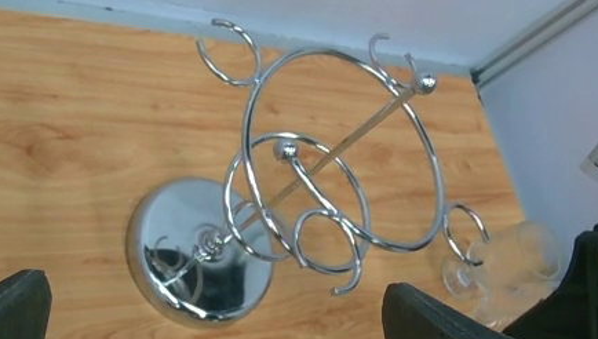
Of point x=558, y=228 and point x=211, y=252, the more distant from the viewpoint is point x=558, y=228.
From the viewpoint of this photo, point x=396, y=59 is 35.1 inches away.
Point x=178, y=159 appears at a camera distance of 23.3 inches.
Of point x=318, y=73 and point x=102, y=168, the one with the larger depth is point x=318, y=73.
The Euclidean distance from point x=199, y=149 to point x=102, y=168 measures 4.3 inches.
